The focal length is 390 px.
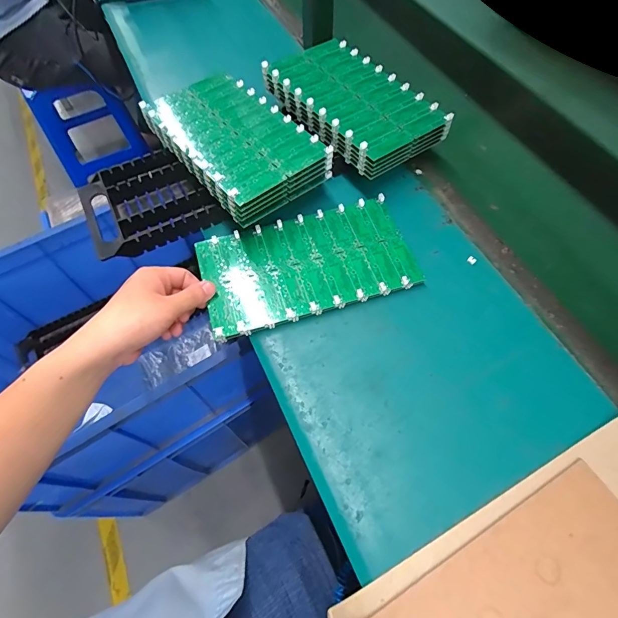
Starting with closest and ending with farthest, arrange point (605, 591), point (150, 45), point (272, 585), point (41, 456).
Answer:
point (605, 591) → point (41, 456) → point (272, 585) → point (150, 45)

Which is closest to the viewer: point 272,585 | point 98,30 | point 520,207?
point 272,585

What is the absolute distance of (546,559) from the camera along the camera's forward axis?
1.065 ft

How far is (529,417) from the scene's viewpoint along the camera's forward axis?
38.1cm

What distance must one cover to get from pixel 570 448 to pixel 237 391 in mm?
550

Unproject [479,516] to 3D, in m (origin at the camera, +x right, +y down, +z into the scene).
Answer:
(0.151, 0.184, 0.342)

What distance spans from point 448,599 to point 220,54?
88.5 centimetres

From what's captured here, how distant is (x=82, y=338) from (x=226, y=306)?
14.5 cm

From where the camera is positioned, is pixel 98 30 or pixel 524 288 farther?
pixel 98 30

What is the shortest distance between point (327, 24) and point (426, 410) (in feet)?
2.043

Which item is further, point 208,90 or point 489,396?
point 208,90

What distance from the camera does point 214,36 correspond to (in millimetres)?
746

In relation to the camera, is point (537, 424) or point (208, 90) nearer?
point (537, 424)

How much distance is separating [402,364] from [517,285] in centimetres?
17.6

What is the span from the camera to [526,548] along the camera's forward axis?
1.077ft

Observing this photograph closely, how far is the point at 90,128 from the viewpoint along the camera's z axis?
166.2 centimetres

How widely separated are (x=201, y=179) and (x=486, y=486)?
1.518 ft

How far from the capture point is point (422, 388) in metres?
0.400

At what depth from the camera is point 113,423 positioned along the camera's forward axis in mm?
543

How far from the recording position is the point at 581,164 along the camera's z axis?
0.598m

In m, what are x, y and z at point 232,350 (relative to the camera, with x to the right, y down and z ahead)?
(-0.117, 0.064, 0.586)

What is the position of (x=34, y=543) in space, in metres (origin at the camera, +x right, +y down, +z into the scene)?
(-0.668, 0.571, 0.939)

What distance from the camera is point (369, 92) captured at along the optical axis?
53.4 cm
